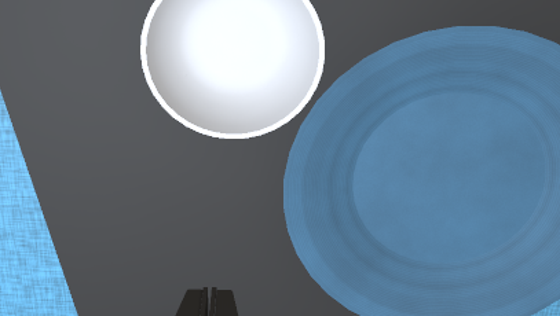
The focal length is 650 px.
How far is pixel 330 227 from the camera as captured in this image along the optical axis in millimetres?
407

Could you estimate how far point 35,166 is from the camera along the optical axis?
0.398 m

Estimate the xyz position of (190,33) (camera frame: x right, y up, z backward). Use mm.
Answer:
(-51, 71, -361)

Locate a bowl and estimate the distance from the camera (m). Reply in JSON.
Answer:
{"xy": [233, 50], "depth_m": 0.366}

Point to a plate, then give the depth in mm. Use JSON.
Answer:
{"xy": [460, 180], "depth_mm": 404}

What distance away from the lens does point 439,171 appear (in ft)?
1.315

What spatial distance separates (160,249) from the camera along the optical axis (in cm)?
42.4

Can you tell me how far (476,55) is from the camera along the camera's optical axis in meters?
0.361

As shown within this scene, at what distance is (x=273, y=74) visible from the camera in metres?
0.371

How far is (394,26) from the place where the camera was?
14.46 inches

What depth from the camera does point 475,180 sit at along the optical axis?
0.404m
